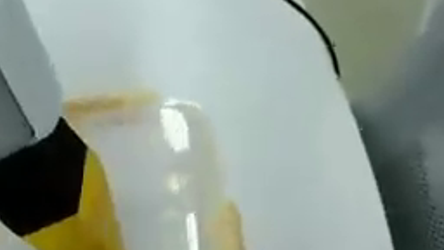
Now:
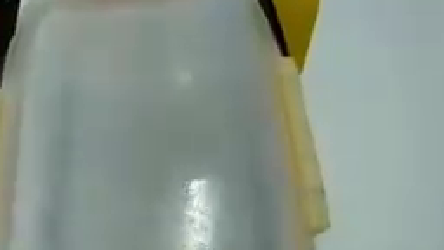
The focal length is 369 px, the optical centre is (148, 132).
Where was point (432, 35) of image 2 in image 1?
out of view
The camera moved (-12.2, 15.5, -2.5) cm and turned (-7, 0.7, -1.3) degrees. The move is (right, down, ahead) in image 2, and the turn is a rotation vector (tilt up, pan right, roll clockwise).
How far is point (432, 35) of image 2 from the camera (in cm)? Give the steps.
Same point in image 1: out of view, so can't triangulate
Depth ≈ 20.6 cm
